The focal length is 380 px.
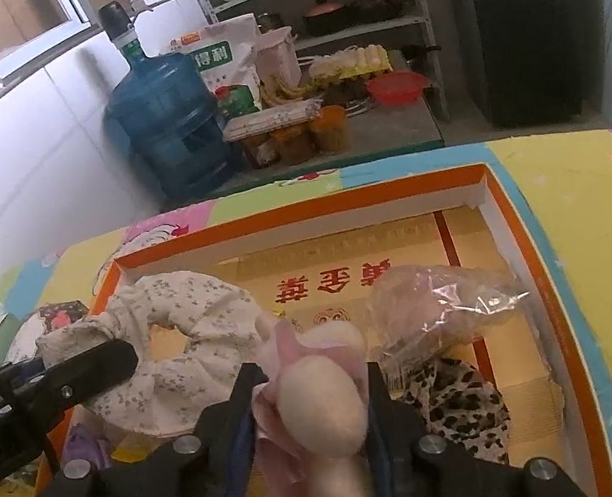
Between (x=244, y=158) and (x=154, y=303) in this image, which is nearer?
(x=154, y=303)

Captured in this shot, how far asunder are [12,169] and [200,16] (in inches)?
52.43

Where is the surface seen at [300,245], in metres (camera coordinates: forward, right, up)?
(0.266, -0.004, 0.002)

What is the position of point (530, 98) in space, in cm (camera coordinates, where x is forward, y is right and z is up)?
(150.1, 110.5, 76.6)

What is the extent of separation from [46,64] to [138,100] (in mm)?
279

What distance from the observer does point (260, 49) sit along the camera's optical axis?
1173 millimetres

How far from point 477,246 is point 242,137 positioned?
2.739 feet

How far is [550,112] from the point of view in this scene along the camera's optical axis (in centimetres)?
153.2

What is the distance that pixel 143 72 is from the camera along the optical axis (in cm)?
82.1

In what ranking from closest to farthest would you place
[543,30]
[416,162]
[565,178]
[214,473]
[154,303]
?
[214,473], [154,303], [565,178], [416,162], [543,30]

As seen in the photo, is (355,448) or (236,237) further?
(236,237)

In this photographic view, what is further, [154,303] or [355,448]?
[154,303]

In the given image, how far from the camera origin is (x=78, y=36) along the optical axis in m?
0.814

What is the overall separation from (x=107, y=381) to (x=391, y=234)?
0.191m

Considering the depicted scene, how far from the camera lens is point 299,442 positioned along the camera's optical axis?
84mm

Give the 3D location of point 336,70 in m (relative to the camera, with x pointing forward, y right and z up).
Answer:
(1.197, 0.103, 0.623)

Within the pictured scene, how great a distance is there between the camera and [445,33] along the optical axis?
168.0cm

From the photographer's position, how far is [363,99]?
1.090 m

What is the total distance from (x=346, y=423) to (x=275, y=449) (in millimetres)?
26

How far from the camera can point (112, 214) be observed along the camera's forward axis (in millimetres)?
867

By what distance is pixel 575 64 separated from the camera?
4.348 feet

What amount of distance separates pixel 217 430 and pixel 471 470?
6.1 centimetres

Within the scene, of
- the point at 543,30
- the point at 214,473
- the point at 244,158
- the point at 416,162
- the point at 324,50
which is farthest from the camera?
the point at 324,50
